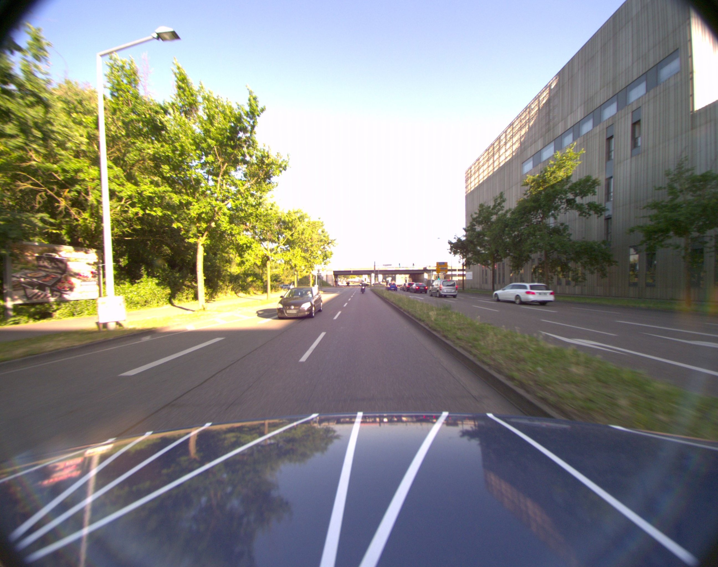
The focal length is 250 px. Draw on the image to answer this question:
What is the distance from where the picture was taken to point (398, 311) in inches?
498

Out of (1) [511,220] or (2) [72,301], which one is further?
(1) [511,220]

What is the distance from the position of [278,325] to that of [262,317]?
3.31m

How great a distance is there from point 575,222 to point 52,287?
4333 centimetres

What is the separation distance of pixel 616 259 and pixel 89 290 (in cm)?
4069

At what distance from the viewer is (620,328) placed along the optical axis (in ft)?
28.5

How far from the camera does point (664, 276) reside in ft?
65.8

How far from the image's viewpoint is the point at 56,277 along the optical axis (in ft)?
41.5

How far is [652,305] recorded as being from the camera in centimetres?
1512

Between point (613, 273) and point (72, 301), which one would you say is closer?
point (72, 301)

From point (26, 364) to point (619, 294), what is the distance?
120 ft

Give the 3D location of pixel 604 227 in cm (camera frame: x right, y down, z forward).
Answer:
(2426, -587, 2510)

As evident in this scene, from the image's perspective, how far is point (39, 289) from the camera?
1205 cm

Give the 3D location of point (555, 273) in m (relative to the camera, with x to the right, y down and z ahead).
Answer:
(20.25, -1.32, 26.17)

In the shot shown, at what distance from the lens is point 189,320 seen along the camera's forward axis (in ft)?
37.9

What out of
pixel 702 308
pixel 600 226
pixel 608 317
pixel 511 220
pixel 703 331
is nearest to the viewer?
pixel 703 331

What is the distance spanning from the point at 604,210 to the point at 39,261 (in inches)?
1463

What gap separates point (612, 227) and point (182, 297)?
39337 mm

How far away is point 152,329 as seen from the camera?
953 centimetres

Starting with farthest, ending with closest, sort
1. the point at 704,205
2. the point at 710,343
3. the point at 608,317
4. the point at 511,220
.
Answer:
the point at 511,220 > the point at 704,205 > the point at 608,317 > the point at 710,343

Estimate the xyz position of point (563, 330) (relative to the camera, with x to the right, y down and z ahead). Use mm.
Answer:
(6538, 1420, 8118)

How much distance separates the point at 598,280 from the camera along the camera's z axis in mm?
25793
